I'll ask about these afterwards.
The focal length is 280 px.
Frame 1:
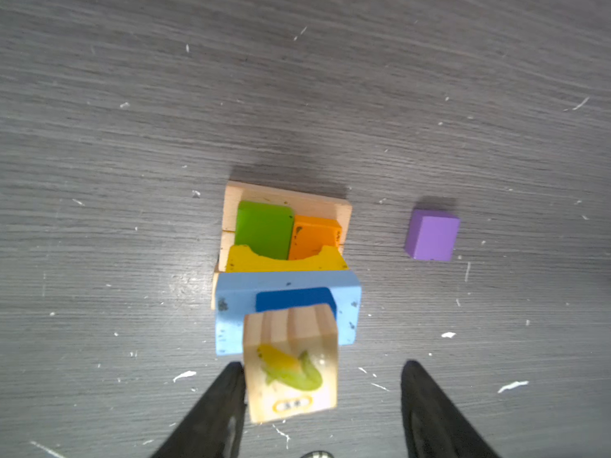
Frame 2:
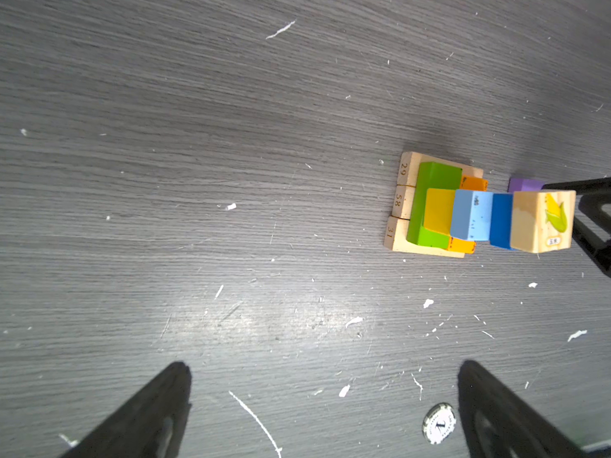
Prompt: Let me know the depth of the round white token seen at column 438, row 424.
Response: ~0.279m.

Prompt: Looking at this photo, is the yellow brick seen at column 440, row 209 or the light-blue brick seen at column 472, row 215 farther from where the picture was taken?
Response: The yellow brick.

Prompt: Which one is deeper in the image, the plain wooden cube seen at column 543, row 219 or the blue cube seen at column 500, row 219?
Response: The blue cube.

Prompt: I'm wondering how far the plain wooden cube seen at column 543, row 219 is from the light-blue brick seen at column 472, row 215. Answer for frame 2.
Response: ~0.033m.

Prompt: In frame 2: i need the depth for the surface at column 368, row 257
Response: ~0.231m.

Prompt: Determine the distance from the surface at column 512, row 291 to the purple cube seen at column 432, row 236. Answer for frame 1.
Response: ~0.113m.

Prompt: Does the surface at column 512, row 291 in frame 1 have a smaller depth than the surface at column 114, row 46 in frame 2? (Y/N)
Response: N.

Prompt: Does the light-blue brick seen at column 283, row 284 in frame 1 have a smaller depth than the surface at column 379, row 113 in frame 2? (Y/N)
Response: Y.

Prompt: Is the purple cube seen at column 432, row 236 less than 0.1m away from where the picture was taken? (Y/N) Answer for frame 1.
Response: N.

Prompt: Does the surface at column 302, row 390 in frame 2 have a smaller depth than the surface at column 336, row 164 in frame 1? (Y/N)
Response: N.

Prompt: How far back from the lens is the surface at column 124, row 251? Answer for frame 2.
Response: ~0.183m.

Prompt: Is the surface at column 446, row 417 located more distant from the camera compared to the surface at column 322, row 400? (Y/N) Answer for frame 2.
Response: Y.

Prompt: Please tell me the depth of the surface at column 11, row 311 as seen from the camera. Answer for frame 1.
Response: ~0.174m.

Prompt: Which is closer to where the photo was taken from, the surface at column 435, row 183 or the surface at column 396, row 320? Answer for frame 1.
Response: The surface at column 435, row 183.

